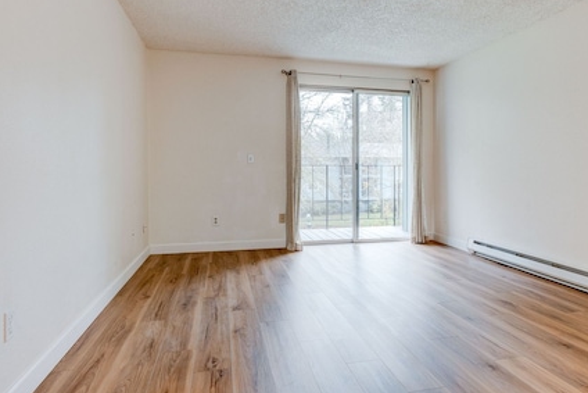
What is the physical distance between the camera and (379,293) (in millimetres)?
3293

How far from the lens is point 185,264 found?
4.57 meters

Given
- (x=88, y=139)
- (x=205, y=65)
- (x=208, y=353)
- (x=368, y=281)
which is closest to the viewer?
(x=208, y=353)

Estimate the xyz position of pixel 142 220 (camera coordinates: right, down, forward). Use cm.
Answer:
(-164, 24, 471)

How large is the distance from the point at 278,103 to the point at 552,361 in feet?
13.5

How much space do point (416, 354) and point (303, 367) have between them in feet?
2.06

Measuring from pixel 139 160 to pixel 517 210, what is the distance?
13.3 feet

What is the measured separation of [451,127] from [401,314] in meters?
3.16

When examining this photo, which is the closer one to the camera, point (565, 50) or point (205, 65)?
point (565, 50)

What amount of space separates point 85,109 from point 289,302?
6.43 ft

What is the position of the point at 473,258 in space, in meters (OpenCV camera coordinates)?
(2.07, 0.72, 4.39)

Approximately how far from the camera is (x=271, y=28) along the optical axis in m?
3.98

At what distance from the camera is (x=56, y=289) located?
2.33 metres

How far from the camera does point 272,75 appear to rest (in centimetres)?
514

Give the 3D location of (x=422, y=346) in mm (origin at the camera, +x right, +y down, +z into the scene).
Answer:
(752, 863, 2283)

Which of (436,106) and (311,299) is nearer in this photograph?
(311,299)

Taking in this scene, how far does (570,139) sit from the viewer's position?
10.4ft

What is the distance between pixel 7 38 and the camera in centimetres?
177

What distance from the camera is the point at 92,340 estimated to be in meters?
2.63

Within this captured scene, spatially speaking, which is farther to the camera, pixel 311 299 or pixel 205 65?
pixel 205 65

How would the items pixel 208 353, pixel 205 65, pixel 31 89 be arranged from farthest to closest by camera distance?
1. pixel 205 65
2. pixel 208 353
3. pixel 31 89

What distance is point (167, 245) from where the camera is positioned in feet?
16.9

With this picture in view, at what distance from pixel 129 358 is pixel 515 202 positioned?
363 centimetres
